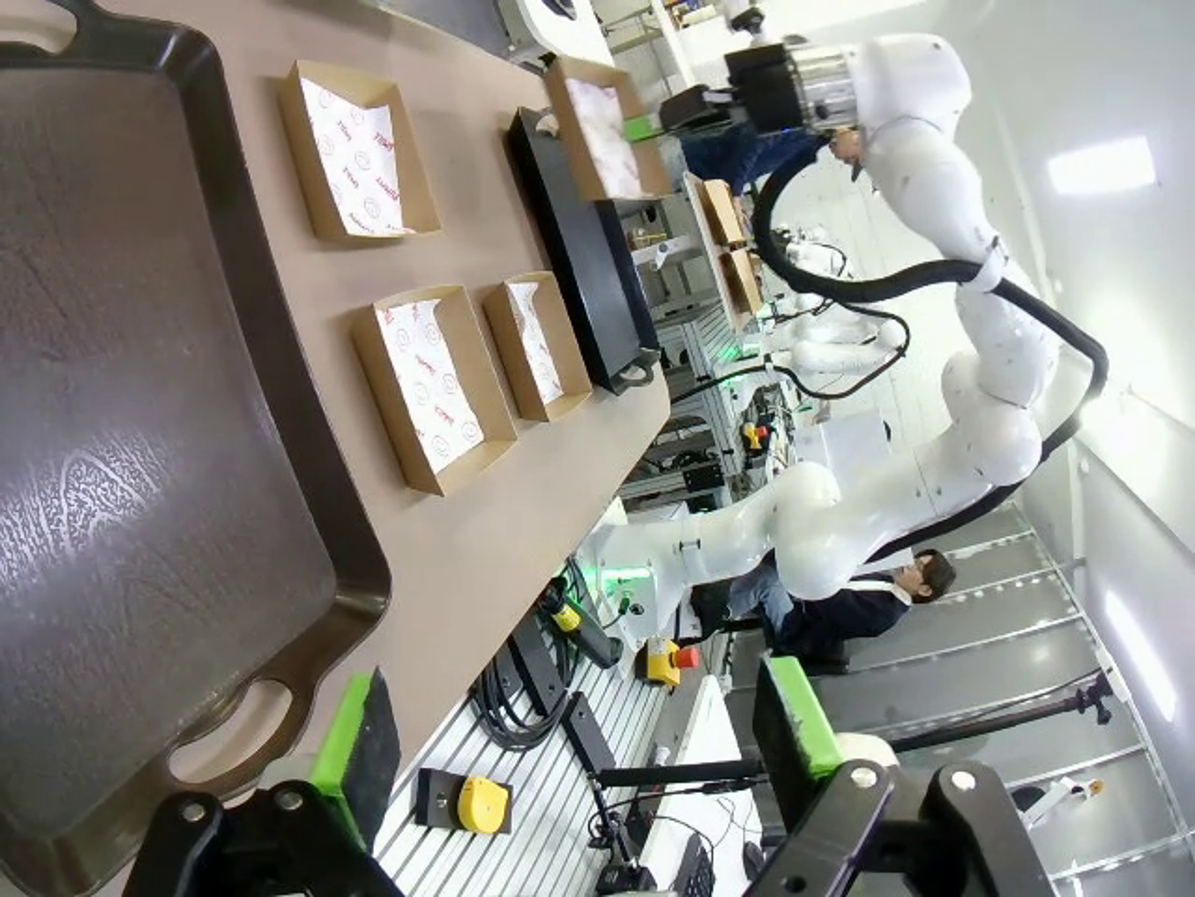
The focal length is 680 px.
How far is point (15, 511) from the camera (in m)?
0.206
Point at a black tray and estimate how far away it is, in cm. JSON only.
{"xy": [193, 555], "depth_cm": 29.2}
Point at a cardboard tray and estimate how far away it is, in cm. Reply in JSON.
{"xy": [454, 313], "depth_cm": 55.4}
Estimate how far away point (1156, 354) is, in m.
2.270
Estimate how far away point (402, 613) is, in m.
0.432
